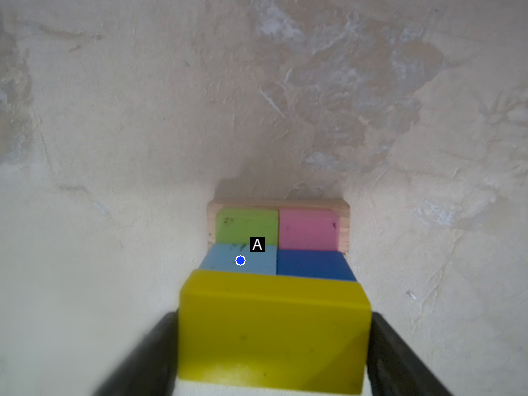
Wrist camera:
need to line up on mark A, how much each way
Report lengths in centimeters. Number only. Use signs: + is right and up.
[-1.2, 0.9]
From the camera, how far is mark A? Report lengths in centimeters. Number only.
11.2
